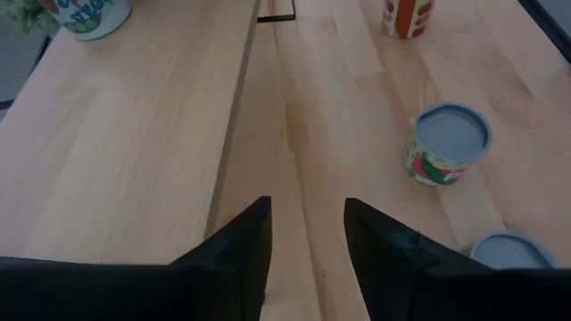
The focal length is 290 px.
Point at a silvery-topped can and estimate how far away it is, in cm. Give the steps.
Location: (451, 139)
Endpoints: (417, 116), (468, 167)
Apparent size = √((468 - 417)² + (167 - 116)²) = 72 px
True size ≈ 6.3 cm
Distance from the camera = focal length · true size / apparent size = 290 · 6.3 / 72 = 25.4 cm
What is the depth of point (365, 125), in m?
0.342
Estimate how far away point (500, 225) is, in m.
0.270
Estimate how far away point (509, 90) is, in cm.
33.0
